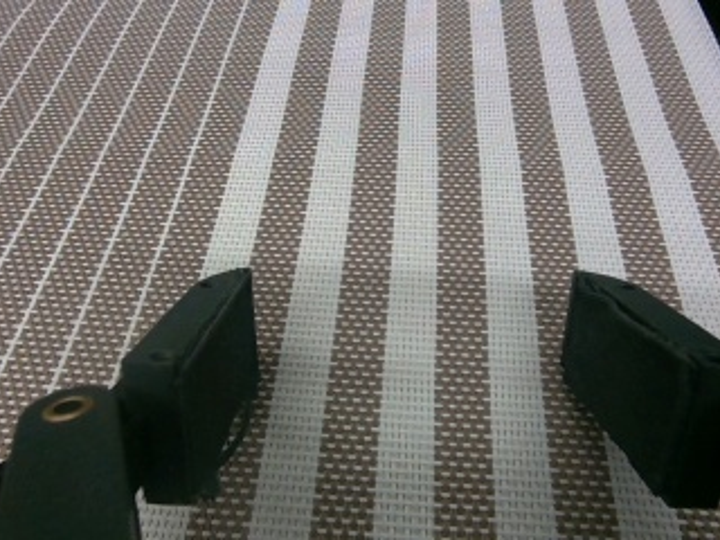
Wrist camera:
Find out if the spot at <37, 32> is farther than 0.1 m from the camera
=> yes
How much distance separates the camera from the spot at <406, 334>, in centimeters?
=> approximately 11.0 cm
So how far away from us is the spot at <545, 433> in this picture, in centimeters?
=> approximately 9.8 cm
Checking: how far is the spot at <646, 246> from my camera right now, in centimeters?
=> approximately 12.0 cm
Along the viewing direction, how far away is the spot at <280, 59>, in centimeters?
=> approximately 16.0 cm
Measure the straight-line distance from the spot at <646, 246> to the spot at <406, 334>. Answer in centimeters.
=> approximately 6.5 cm
